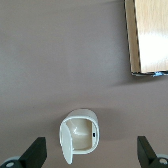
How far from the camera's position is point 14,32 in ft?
2.181

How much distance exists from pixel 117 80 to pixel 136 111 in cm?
15.5

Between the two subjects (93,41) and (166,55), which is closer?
(166,55)

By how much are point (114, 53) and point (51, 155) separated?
513mm

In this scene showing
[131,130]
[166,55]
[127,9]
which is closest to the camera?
[166,55]

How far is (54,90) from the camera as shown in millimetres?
664

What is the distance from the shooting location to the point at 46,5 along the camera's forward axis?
0.645 m

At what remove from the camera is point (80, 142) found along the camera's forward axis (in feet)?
1.946

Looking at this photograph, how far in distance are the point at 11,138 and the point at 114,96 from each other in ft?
1.547

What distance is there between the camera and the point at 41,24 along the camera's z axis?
2.138 ft

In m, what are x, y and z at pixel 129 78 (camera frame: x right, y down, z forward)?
(0.189, -0.024, 0.630)

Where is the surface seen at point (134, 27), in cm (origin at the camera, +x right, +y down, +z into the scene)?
(20.4, -23.1, 60.3)

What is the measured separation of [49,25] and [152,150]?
64.3 cm

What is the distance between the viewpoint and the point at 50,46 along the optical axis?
654 mm

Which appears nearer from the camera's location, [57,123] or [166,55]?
[166,55]

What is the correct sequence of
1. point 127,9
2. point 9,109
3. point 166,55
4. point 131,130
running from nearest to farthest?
1. point 166,55
2. point 127,9
3. point 131,130
4. point 9,109

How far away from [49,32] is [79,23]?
0.128 metres

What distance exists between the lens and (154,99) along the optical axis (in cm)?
62.5

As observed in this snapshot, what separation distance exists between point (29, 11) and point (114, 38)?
36.4 cm

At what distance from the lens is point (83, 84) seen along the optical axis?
2.133ft

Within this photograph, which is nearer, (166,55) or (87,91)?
(166,55)

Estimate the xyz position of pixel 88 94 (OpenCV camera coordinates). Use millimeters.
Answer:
(19, 46, 651)
